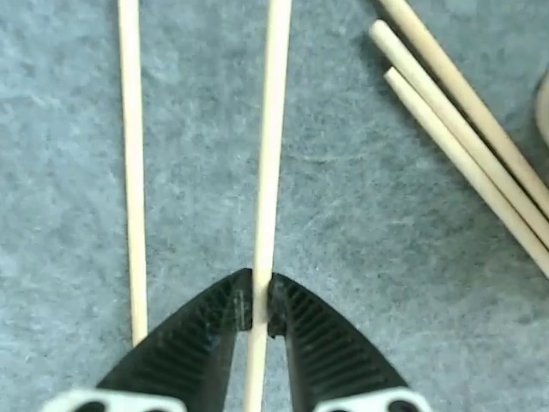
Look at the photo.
### Say the depth of the spot at pixel (372, 22). Give it in centimeters. Digits only.
12.6

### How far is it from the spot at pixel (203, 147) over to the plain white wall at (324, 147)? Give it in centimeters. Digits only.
not found

### At what distance from the camera does the spot at pixel (407, 370) appear? Give it in centimeters. Digits only.
16.9

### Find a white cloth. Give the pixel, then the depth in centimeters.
white cloth not visible

### Point to a loose stick, then give the depth in centimeters.
(130, 171), 13.7 cm

